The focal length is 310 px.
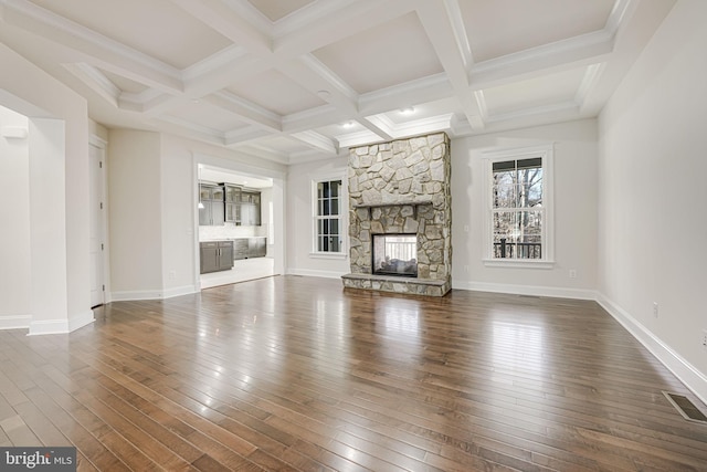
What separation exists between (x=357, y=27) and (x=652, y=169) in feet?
9.82

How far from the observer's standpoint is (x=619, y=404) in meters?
2.01

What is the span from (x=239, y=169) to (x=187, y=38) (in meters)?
3.88

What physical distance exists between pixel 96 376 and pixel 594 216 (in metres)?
6.42

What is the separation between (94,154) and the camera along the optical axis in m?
4.79

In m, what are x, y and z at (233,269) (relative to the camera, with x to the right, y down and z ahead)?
(-3.67, 1.01, 9.47)

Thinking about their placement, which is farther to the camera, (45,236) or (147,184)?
(147,184)

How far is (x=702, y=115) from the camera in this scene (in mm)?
2131

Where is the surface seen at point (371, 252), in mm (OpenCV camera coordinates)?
(373, 339, 6332)

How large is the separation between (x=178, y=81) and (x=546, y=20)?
153 inches

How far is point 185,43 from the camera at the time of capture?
304cm

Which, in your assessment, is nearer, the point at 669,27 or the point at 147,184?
the point at 669,27

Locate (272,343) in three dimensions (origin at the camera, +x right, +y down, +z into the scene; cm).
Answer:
(-83, 109, 315)

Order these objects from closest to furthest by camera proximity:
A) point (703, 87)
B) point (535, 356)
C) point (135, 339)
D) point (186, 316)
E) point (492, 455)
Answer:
point (492, 455), point (703, 87), point (535, 356), point (135, 339), point (186, 316)

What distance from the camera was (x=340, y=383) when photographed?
7.64 ft

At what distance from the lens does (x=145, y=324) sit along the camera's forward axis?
382cm

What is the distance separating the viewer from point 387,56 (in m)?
3.30

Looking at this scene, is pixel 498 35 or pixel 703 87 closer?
pixel 703 87

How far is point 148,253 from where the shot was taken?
207 inches

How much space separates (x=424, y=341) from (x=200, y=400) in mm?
2070

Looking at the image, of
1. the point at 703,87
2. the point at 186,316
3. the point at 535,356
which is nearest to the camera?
the point at 703,87

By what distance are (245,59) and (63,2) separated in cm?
138

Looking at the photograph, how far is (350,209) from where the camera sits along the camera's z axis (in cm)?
648
